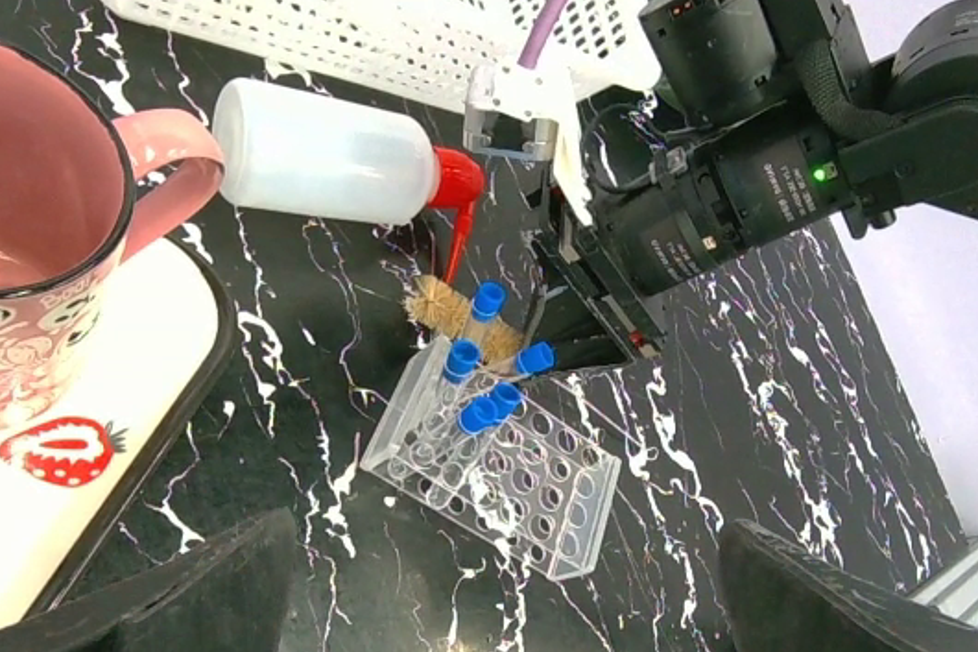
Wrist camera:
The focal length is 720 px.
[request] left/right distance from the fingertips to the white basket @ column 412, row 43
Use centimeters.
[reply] 5.9 centimeters to the left
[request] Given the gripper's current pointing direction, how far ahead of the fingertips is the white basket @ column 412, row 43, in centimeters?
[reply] 33.8 centimeters
